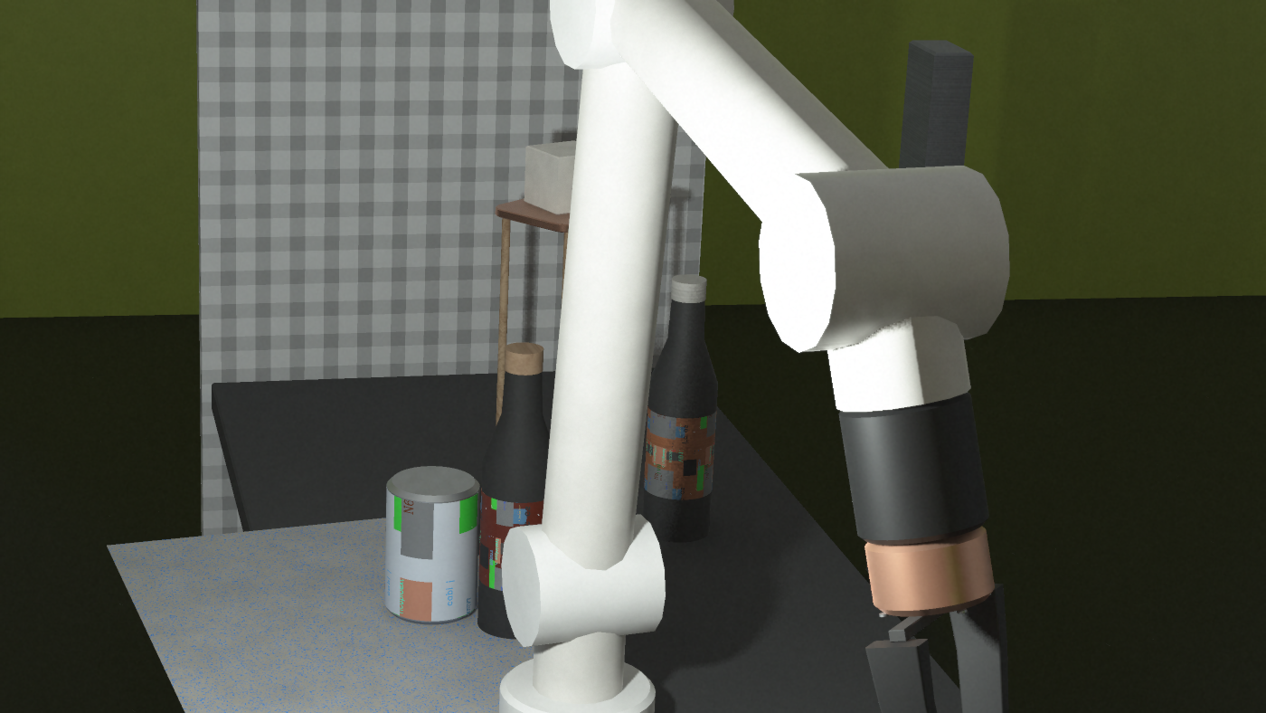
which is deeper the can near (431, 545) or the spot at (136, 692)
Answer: the spot at (136, 692)
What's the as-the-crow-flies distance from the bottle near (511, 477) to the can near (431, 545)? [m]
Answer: 0.09 m
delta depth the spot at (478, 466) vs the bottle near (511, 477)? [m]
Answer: 0.41 m
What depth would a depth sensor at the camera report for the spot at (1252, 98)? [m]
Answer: 5.08 m
